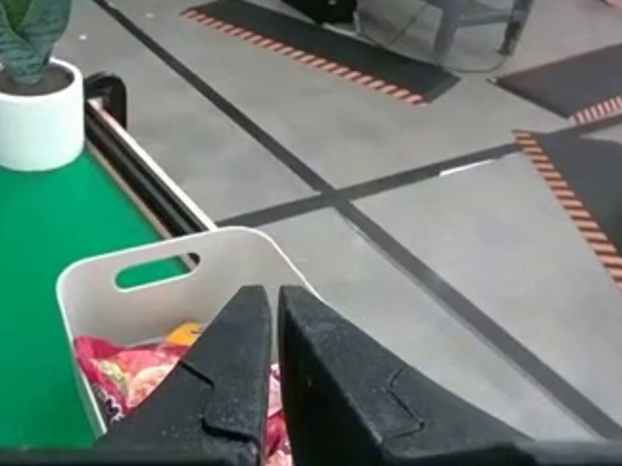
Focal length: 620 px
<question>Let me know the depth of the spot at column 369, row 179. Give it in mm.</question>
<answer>2272 mm</answer>
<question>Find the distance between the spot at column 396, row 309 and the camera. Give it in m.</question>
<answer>1.751 m</answer>
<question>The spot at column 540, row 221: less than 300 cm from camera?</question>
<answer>yep</answer>
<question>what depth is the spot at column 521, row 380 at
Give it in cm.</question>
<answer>163.3 cm</answer>
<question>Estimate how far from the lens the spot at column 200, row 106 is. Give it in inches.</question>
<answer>99.2 in</answer>
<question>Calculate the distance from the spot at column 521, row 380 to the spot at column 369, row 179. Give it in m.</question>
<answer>0.898 m</answer>
